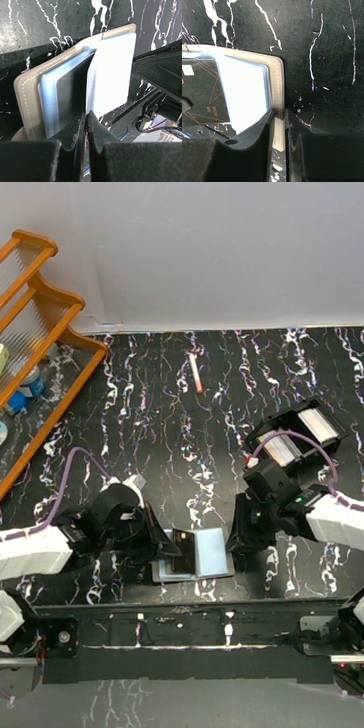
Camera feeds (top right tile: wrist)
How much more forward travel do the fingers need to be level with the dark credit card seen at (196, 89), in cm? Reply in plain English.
Measured along the approach axis, the fingertips are short of the dark credit card seen at (196, 89) by 2.9 cm.
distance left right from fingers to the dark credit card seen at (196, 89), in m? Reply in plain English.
Taken left-right from the claw, the dark credit card seen at (196, 89) is located 0.085 m to the left.
